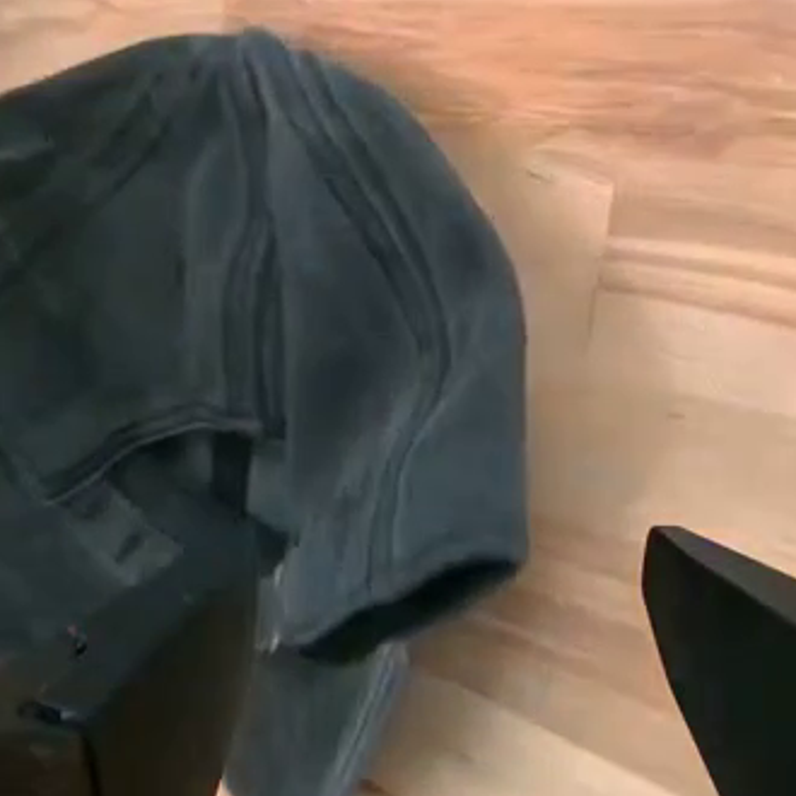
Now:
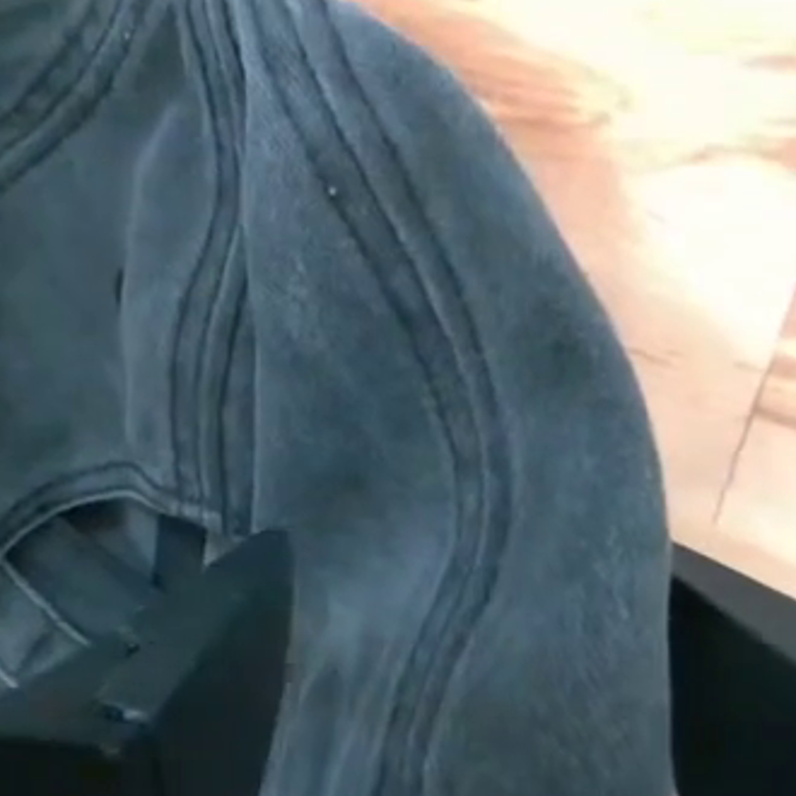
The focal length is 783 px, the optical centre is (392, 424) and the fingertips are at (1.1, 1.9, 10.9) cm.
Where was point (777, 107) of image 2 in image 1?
[587, 98]
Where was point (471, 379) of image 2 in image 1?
[423, 288]
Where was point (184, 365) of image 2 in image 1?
[232, 313]
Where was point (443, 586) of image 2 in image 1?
[409, 424]
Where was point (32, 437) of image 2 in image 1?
[119, 391]
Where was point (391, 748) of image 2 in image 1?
[375, 534]
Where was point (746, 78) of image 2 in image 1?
[568, 83]
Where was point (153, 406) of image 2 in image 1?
[211, 350]
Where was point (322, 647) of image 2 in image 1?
[340, 486]
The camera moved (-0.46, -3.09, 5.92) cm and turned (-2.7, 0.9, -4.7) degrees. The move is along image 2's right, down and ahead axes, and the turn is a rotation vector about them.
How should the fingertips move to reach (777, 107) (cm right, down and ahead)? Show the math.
Match in image 1: (587, 98)
Lens distortion: small
Without the rotation = (587, 98) rotated by (2.7, -0.9, 4.7) degrees = (606, 72)
Disparity in x = 606 - 777 = -171 px
Pixels from centre = 606 - 392 = 214 px
Depth = (focal length * move right - pixels from centre * move ahead) / disparity = (783 * (-0.46) - 214 * 5.92) / (-171) = (-360.18 - 1266.88) / (-171) = -1627.06 / (-171) = 9.5 cm
Right of the camera = (x - centre x) * depth / focal length = (777 - 392) * 9.5 / 783 = 4.7 cm
Down from the camera = (y - centre y) * depth / focal length = (107 - 424) * 9.5 / 783 = -3.8 cm
From the fingertips = (right, down, depth) - fingertips = (4.7, -3.8, 9.5) - (1.1, 1.9, 10.9) = (3.6, -5.7, -1.4) cm
Between the fingers? no
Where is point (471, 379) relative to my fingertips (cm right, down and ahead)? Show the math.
Match in image 1: (423, 288)
Lens distortion: small
Without the rotation = (423, 288) rotated by (2.7, -0.9, 4.7) degrees = (424, 252)
Disparity in y = 252 - 379 = -127 px
Pixels from centre = 252 - 424 = -172 px
Depth = (focal length * move down - pixels from centre * move ahead) / disparity = (783 * (-3.09) - (-172) * 5.92) / (-127) = (-2419.47 - (-1018.24)) / (-127) = -1401.23 / (-127) = 11.0 cm
Right of the camera = (x - centre x) * depth / focal length = (471 - 392) * 11.0 / 783 = 1.1 cm
Down from the camera = (y - centre y) * depth / focal length = (379 - 424) * 11.0 / 783 = -0.6 cm
From the fingertips = (right, down, depth) - fingertips = (1.1, -0.6, 11.0) - (1.1, 1.9, 10.9) = (0.0, -2.5, 0.1) cm
Between the fingers? no
